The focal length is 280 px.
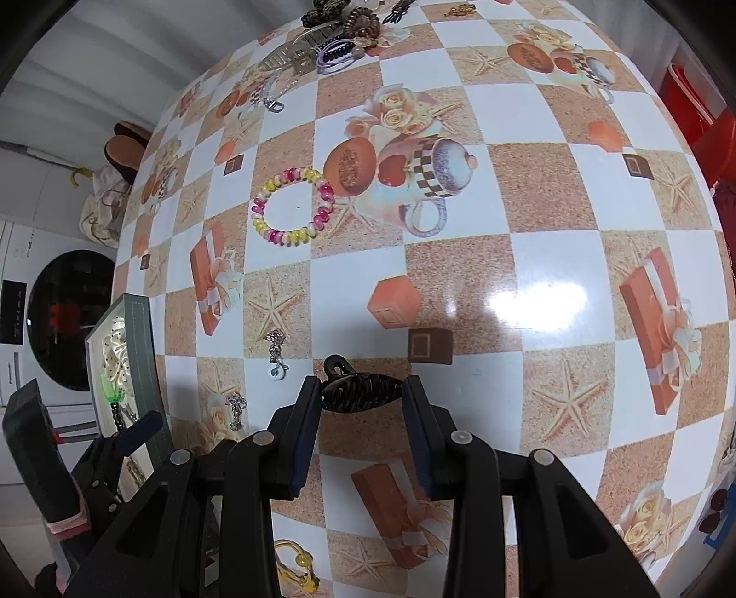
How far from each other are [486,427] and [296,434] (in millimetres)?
112

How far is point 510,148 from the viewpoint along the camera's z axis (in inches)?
5.64

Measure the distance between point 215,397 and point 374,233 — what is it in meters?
0.187

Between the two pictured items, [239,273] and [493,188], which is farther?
[239,273]

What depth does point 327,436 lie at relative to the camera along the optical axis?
174mm

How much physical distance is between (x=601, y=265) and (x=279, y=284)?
214 mm

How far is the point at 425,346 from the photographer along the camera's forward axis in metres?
0.156

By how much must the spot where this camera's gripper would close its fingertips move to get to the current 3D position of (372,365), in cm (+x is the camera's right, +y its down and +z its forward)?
(0.6, -0.6, 3.8)

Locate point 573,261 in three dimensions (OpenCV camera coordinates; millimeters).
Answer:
(122, -30, 127)

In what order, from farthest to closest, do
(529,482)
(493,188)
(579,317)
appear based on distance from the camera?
(493,188)
(579,317)
(529,482)

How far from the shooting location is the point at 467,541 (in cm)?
4.0

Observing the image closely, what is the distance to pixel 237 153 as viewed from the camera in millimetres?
236

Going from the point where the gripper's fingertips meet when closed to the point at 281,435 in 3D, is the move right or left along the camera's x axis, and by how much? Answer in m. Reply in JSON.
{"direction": "left", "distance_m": 0.026}

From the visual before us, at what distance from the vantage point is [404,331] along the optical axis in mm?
162

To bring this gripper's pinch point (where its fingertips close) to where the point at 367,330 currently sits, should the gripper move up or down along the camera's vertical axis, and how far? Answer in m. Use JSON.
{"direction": "up", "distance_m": 0.026}

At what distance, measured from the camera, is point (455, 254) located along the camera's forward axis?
0.505 ft

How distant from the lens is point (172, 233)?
0.264m

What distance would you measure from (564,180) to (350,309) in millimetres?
164

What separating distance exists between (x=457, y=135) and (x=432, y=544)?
27.9 centimetres

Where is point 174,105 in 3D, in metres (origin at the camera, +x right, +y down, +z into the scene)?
(-0.361, -0.404, 0.345)

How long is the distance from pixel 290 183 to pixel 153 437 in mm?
286

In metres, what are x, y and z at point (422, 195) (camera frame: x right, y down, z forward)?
(0.039, -0.074, 0.164)

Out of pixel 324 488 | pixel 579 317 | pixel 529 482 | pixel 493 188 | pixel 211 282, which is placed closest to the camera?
pixel 529 482

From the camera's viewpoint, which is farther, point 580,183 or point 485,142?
point 485,142

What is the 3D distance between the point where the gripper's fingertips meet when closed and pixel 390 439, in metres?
0.052

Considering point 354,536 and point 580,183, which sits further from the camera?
point 354,536

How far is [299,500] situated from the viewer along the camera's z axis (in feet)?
0.583
